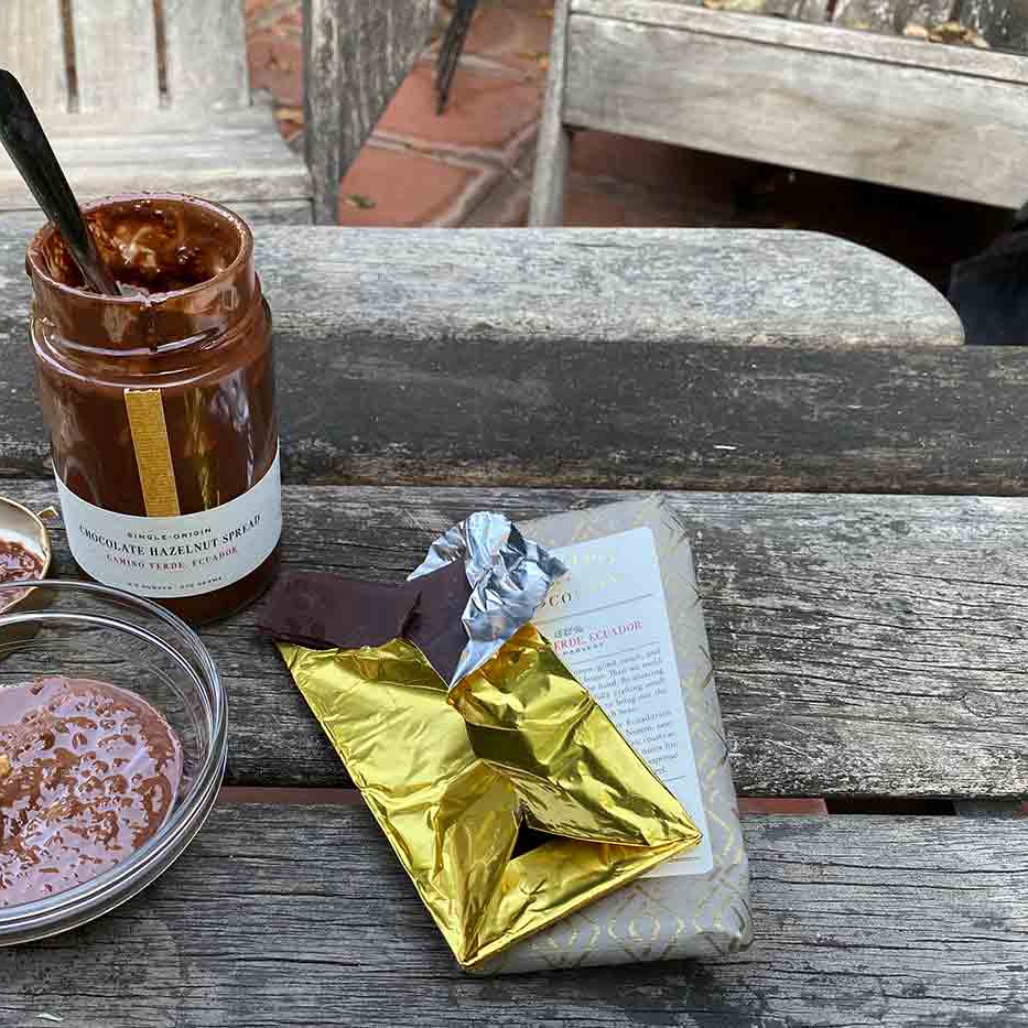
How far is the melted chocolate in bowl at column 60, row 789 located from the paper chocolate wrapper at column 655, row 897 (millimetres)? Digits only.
161
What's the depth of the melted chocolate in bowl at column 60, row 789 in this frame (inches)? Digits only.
18.1
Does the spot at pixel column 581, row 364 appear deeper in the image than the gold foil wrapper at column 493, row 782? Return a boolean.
true
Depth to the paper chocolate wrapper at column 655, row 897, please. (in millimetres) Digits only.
437
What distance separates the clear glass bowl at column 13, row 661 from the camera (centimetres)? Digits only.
50.0
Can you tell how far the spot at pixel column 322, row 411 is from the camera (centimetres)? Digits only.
61.4
